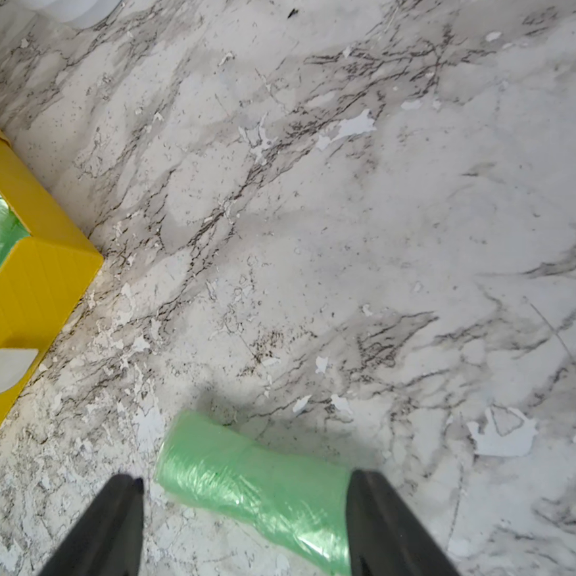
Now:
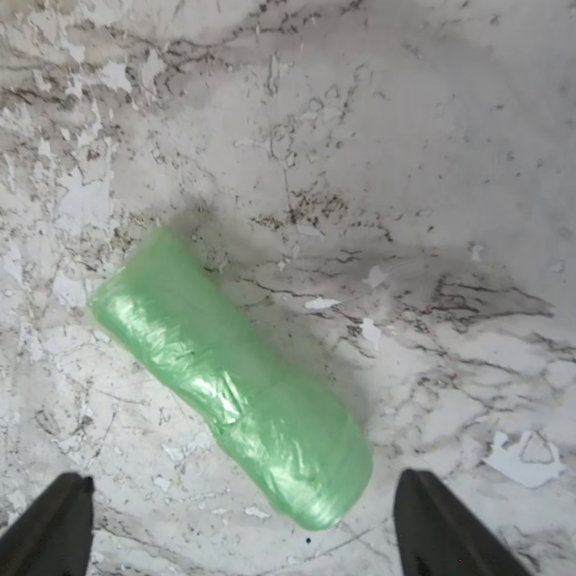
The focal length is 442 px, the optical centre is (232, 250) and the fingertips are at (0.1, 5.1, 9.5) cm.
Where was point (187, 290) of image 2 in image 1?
[209, 440]
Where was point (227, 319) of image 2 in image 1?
[236, 443]
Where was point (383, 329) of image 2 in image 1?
[346, 396]
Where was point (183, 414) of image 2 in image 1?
[259, 546]
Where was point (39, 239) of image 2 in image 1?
[133, 466]
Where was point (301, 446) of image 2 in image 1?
[306, 501]
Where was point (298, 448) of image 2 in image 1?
[305, 504]
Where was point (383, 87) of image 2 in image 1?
[264, 259]
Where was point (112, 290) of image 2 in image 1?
[162, 462]
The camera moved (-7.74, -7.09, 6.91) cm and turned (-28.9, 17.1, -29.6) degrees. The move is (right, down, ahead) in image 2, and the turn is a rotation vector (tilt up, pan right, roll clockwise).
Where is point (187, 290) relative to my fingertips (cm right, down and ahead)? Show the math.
In image 1: (209, 440)
Lens distortion: small
Without the rotation = (209, 440) rotated by (28.9, -17.1, 29.6) degrees = (43, 149)
Parallax in x = 43 - 187 = -144 px
Pixels from centre = 43 - 232 = -189 px
Depth = (focal length * move right - pixels from centre * move ahead) / parallax = (442 * (-7.74) - (-189) * 6.91) / (-144) = (-3421.08 - (-1305.99)) / (-144) = -2115.09 / (-144) = 14.7 cm
Right of the camera = (x - centre x) * depth / focal length = (187 - 232) * 14.7 / 442 = -1.5 cm
Down from the camera = (y - centre y) * depth / focal length = (290 - 250) * 14.7 / 442 = 1.3 cm
Offset = (right, down, depth) - fingertips = (-1.5, 1.3, 14.7) - (0.1, 5.1, 9.5) = (-1.6, -3.8, 5.2) cm
Between the fingers? no
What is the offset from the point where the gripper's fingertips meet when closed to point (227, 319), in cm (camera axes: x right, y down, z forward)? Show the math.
In image 1: (236, 443)
Lens distortion: small
Without the rotation = (236, 443) rotated by (28.9, -17.1, 29.6) degrees = (69, 164)
Parallax in x = 69 - 227 = -158 px
Pixels from centre = 69 - 232 = -163 px
Depth = (focal length * move right - pixels from centre * move ahead) / parallax = (442 * (-7.74) - (-163) * 6.91) / (-158) = (-3421.08 - (-1126.33)) / (-158) = -2294.75 / (-158) = 14.5 cm
Right of the camera ≈ -0.2 cm
Down from the camera ≈ 2.1 cm
Offset = (right, down, depth) - fingertips = (-0.2, 2.1, 14.5) - (0.1, 5.1, 9.5) = (-0.3, -3.0, 5.0) cm
Between the fingers? no
